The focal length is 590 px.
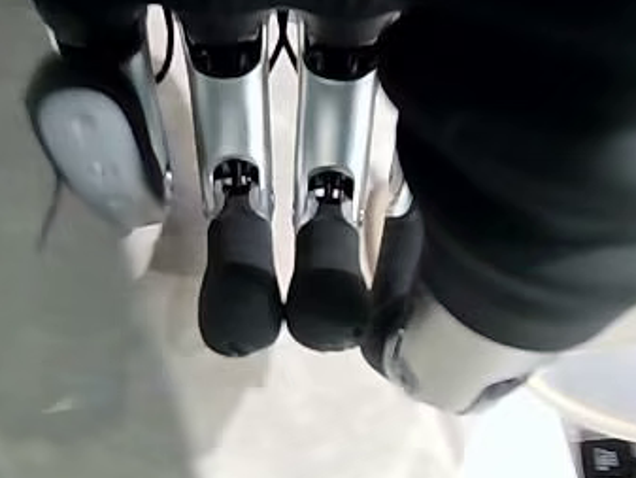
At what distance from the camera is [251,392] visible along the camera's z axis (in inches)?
6.19

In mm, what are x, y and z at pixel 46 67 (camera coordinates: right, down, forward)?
(-43, -27, 94)

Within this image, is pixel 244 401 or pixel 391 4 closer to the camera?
pixel 391 4

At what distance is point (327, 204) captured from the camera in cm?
14.4

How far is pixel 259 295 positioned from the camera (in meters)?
0.131

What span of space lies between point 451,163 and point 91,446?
13.2cm

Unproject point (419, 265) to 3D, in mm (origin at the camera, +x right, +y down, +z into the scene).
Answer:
(16, 4, 92)

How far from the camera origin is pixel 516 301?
0.076 metres

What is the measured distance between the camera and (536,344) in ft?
0.282

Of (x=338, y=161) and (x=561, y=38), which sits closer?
(x=561, y=38)

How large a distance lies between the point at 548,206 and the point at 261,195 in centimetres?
9.3

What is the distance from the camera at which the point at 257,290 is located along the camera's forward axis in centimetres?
13.1

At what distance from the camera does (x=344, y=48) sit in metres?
0.116

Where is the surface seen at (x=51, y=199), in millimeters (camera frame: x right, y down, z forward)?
(-67, -10, 146)

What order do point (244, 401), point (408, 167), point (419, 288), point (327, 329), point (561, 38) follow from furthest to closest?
point (244, 401) > point (327, 329) > point (419, 288) > point (408, 167) > point (561, 38)

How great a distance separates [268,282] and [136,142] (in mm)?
45

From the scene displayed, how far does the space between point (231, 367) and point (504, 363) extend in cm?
8.2

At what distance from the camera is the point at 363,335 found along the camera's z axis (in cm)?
12.5

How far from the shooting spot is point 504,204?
0.065 m

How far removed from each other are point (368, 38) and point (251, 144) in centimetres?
3.8

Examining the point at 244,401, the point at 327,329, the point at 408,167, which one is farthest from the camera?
the point at 244,401
